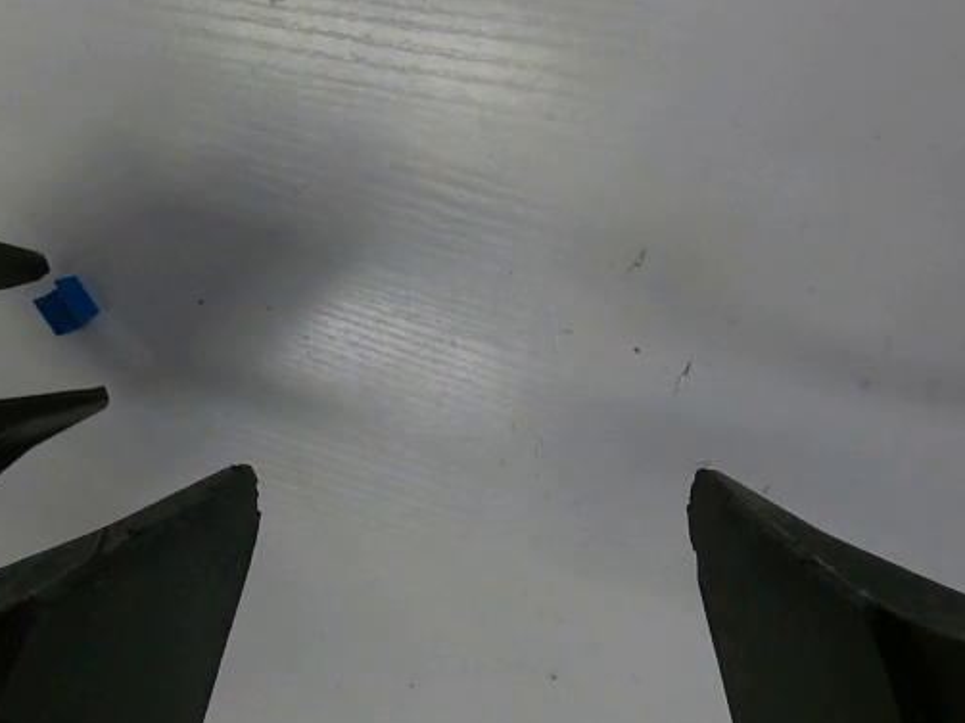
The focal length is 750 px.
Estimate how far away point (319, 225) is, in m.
0.243
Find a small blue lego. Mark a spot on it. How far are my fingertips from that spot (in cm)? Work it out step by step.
Where the fingertips would meet: at (470, 486), depth ~ 14.9 cm
Small blue lego: at (66, 309), depth ~ 27.6 cm
Forward = object depth - fingertip depth = 27.6 - 14.9 = 12.7 cm
Right of the fingertips ~ -15.4 cm
Down from the fingertips ~ -4.9 cm
Distance = sqrt(forward**2 + right**2 + down**2) = sqrt(12.7**2 + (-15.4)**2 + (-4.9)**2) = 20.6 cm
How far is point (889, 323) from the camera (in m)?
0.204
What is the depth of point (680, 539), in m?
0.241
